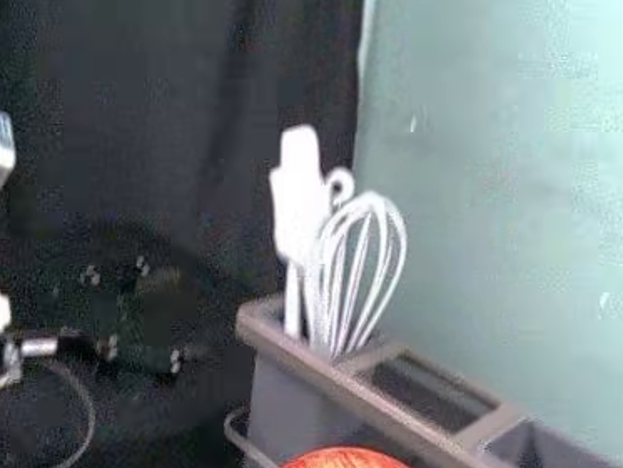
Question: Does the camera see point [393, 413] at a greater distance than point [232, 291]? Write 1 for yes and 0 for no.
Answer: 0

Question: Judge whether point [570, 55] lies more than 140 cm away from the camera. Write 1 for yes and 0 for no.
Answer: 0

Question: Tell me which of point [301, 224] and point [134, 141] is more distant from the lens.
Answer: point [134, 141]

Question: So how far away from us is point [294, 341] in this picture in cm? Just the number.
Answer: 34.9

